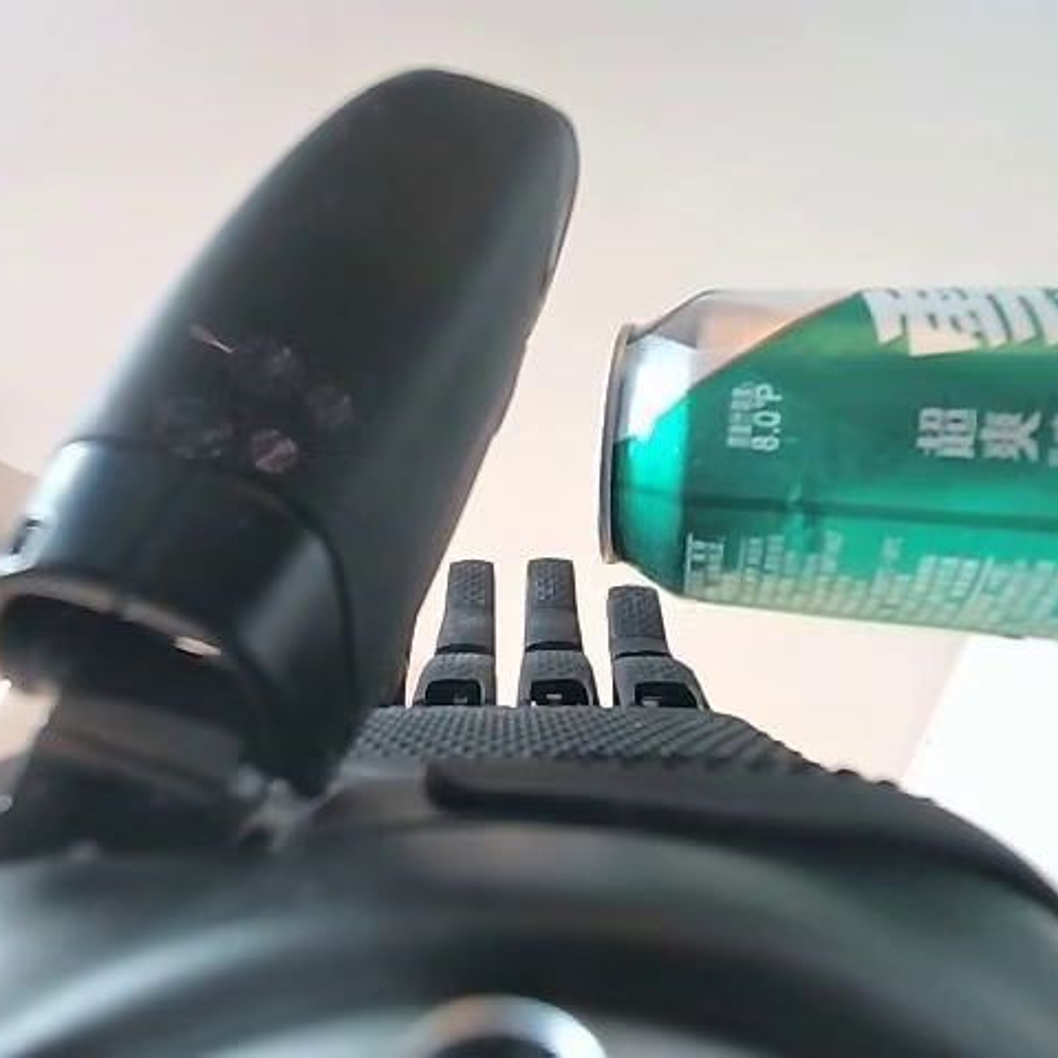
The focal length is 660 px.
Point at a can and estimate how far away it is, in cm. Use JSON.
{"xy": [962, 497], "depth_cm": 10.2}
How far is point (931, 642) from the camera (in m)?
0.361
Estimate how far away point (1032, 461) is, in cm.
9.8
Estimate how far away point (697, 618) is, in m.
0.404
